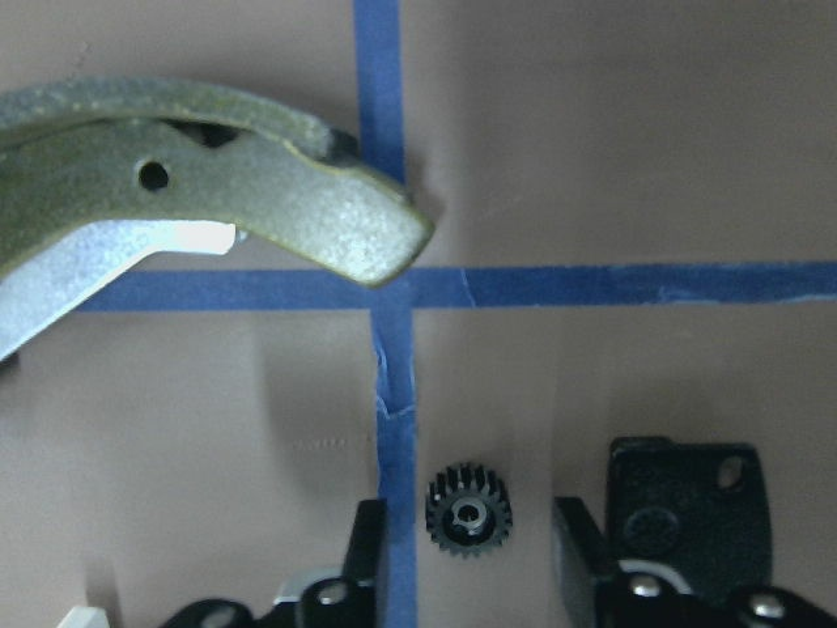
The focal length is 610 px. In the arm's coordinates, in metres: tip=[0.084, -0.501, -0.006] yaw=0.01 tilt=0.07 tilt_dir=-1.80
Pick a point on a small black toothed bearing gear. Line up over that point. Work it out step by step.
Small black toothed bearing gear: at (466, 504)
Where the gripper would land: (469, 533)
Offset right in the picture ≈ -0.001 m
Offset up in the picture ≈ 0.011 m
Picture right, in the arm's axes = (cos(yaw), sin(yaw)) = (cos(0.01), sin(0.01)) = (1.000, 0.010)
Picture up, in the arm's axes = (-sin(yaw), cos(yaw)) = (-0.010, 1.000)
Move = offset right × picture right + offset up × picture up = -0.001 × (1.000, 0.010) + 0.011 × (-0.010, 1.000) = (-0.001, 0.011) m
New position = tip + move = (0.084, -0.501) + (-0.001, 0.011) = (0.083, -0.490) m
Distance to move = √((-0.001)² + 0.011²) = 0.011 m
Lined up to begin with (within 0.02 m)? 0.011 < 0.02, so yes
